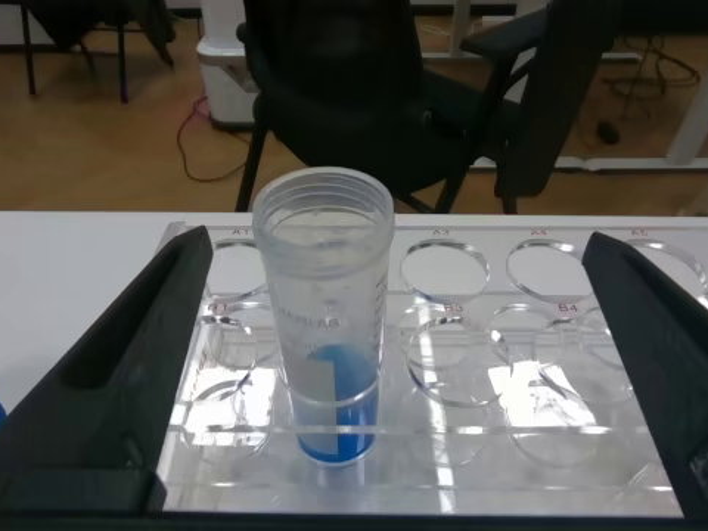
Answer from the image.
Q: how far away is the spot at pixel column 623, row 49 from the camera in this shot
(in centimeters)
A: Depth: 233.4cm.
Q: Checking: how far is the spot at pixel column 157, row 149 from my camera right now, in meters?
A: The spot at pixel column 157, row 149 sits about 1.721m away.
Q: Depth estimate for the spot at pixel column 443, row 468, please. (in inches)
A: 6.9in from the camera.
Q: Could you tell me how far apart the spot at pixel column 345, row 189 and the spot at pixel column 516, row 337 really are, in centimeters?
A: Approximately 13.4cm.
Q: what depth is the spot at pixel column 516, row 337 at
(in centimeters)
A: It's 20.7cm away.
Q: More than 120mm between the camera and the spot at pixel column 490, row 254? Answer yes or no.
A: Yes
